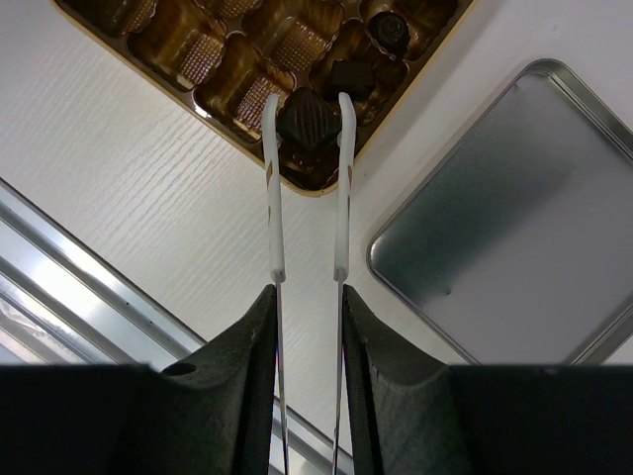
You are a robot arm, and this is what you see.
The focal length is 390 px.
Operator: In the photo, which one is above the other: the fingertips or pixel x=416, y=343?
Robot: the fingertips
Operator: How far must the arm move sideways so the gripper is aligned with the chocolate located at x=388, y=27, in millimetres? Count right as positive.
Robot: 42
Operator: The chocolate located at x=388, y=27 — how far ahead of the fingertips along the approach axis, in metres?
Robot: 0.137
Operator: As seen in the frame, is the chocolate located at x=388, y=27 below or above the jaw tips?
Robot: above
